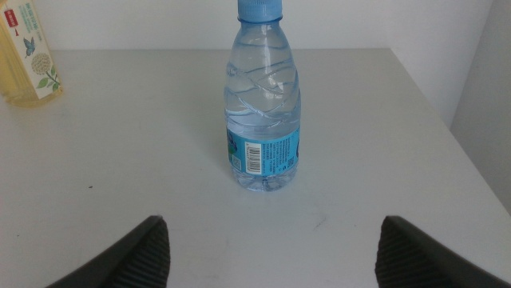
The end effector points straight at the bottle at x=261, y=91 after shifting 0.001 meters left and 0.017 meters up.
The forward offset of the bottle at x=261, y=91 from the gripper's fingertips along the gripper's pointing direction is 0.166 meters.
